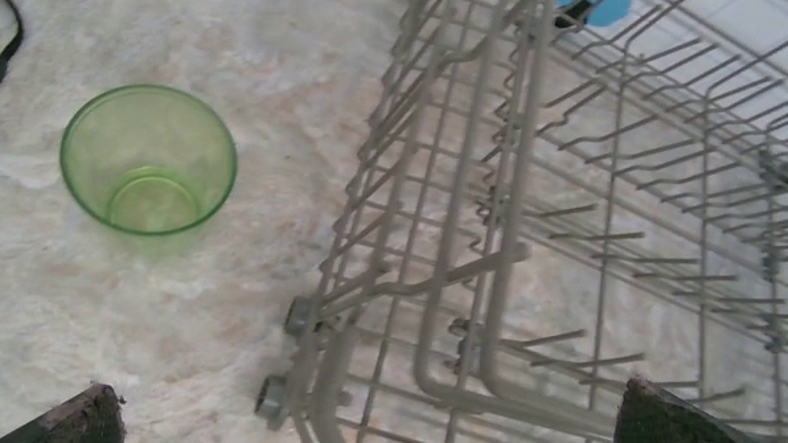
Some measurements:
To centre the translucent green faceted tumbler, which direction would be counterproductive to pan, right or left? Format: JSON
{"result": "right"}
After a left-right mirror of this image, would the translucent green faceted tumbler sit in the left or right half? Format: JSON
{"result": "right"}
